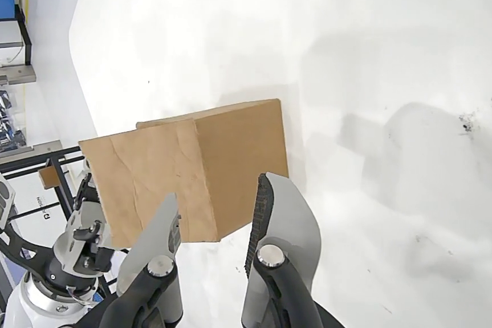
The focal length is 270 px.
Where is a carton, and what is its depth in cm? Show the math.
Pixel: (192, 173)
Opposite edges: (178, 116), (203, 242)
Size in the image = sqrt((203 - 178)**2 + (242 - 116)**2) = 128 px
Physical size ~ 7.9 cm
Distance = focal length * physical size / size in the image = 270 * 7.9 / 128 = 16.7 cm
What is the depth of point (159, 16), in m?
0.276
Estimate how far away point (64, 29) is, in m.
2.511
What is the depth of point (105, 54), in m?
0.411
